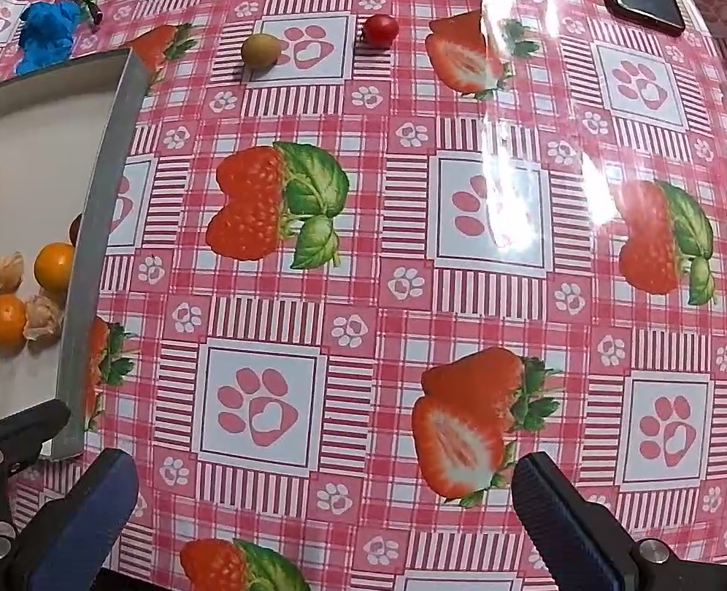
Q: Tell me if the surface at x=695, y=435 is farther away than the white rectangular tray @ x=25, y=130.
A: No.
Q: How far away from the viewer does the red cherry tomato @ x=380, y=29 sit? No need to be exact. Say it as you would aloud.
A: Twenty-six centimetres.
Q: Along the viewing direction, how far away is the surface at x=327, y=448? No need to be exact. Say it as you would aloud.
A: Twenty-three centimetres.
